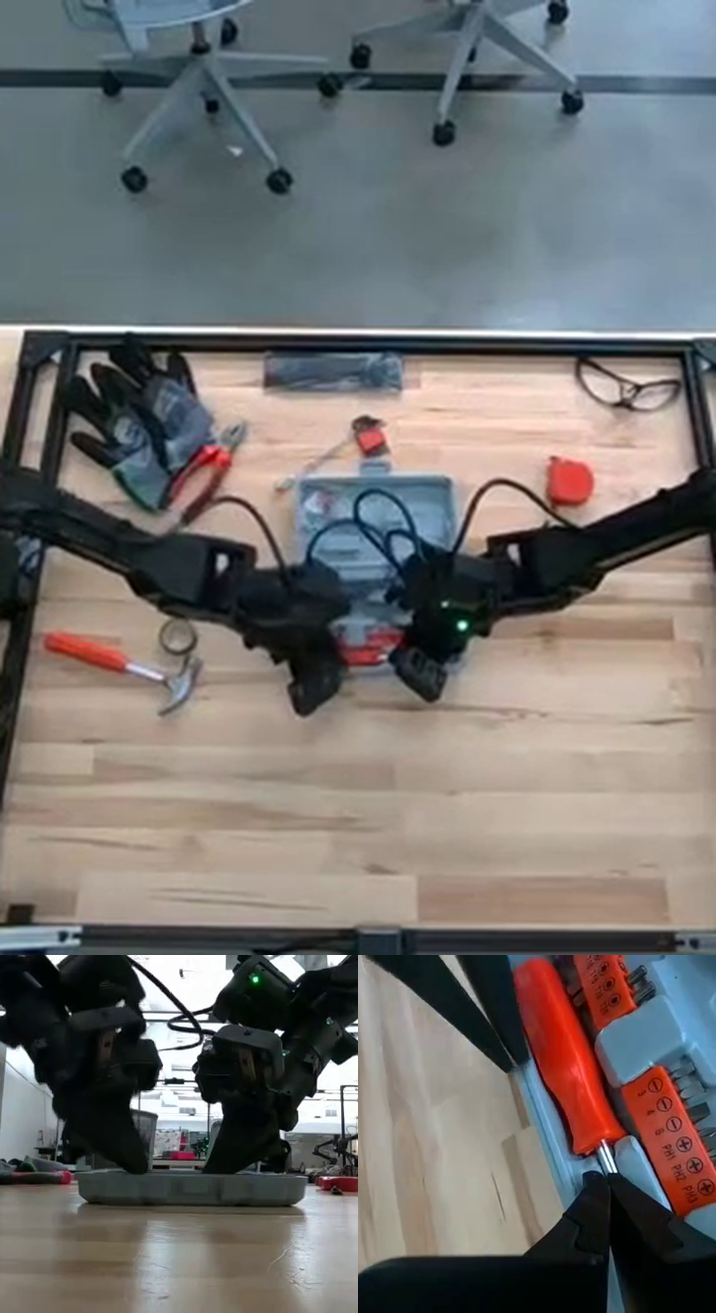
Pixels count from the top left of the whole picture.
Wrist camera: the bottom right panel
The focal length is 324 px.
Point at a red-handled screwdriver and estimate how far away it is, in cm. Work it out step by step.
Location: (559, 1064)
Endpoints: (537, 1066), (589, 1044)
Size in pixels = sqrt((589 - 537)**2 + (1066 - 1044)**2) = 56 px
Physical size ~ 2.2 cm
Depth = focal length * physical size / size in pixels = 324 * 2.2 / 56 = 12.7 cm
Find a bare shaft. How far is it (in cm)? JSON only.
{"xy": [603, 1162], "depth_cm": 11.4}
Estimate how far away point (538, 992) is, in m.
0.13
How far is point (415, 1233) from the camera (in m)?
0.19
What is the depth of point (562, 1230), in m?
0.07
